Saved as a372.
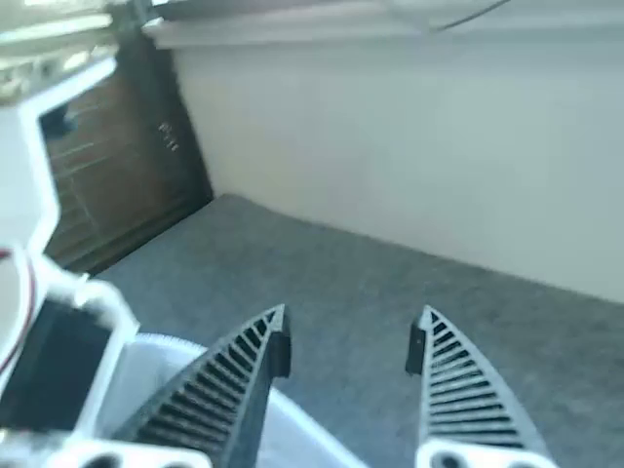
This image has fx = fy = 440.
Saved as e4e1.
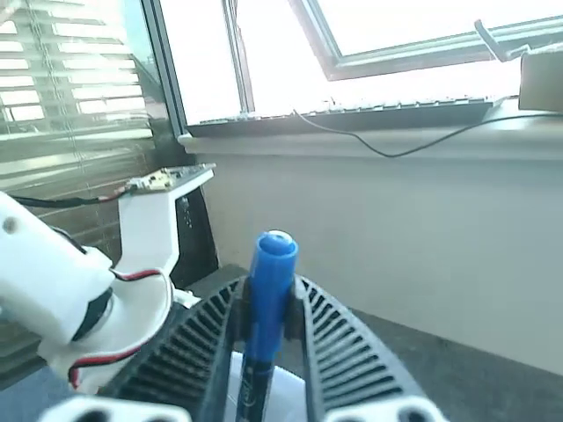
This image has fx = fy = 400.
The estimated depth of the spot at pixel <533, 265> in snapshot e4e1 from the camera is sixteen inches.
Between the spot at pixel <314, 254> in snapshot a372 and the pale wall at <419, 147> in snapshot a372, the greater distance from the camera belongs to the spot at pixel <314, 254> in snapshot a372.
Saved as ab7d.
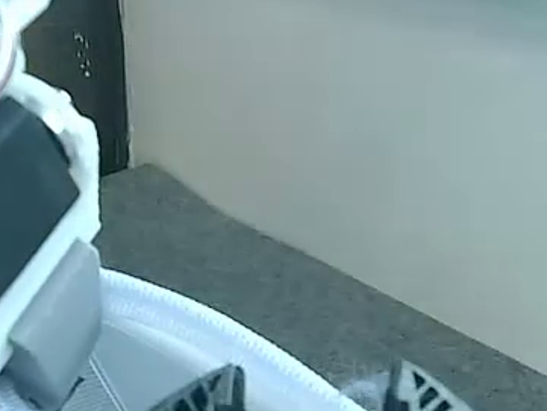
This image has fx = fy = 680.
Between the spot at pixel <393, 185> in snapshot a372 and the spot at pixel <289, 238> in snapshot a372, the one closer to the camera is the spot at pixel <393, 185> in snapshot a372.
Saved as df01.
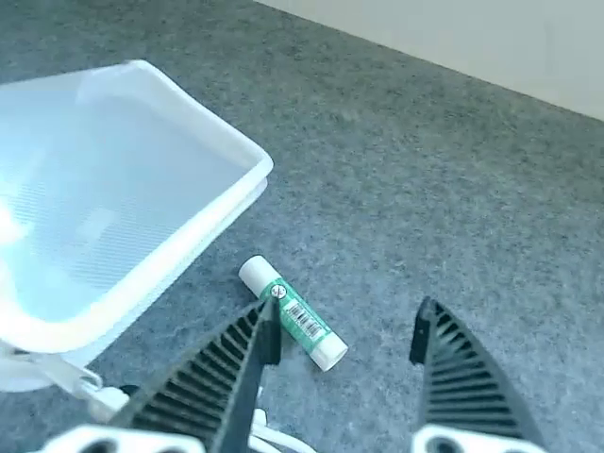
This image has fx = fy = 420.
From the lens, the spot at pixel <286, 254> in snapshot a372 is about twenty-three inches away.
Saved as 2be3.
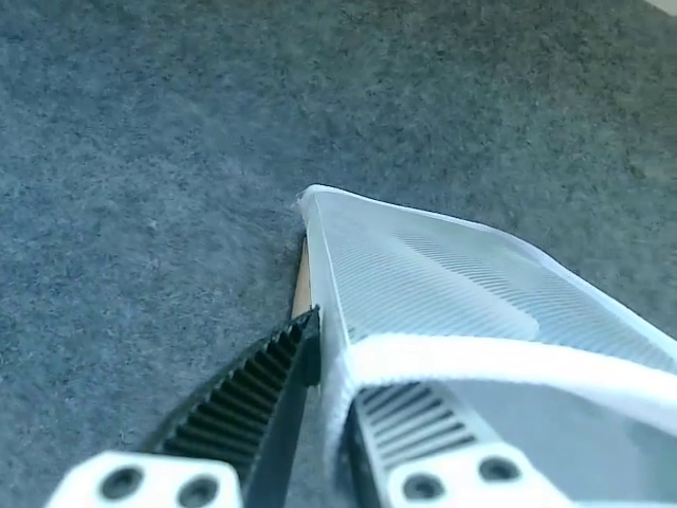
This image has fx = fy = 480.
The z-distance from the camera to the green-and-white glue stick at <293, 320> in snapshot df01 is ten inches.
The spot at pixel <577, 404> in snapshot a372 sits thirteen inches from the camera.
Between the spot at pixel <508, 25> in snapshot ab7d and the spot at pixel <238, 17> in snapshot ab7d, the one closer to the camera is the spot at pixel <508, 25> in snapshot ab7d.
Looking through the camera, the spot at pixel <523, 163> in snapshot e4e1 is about fourteen inches away.
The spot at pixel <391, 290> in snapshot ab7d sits twenty-one inches from the camera.
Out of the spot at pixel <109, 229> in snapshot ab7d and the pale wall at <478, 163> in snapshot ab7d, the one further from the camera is the spot at pixel <109, 229> in snapshot ab7d.
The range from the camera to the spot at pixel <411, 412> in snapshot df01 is ten inches.
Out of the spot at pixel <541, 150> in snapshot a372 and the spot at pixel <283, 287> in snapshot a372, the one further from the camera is the spot at pixel <283, 287> in snapshot a372.
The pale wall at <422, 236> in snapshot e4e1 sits eighteen inches from the camera.
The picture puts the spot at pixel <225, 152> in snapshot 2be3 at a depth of thirteen inches.
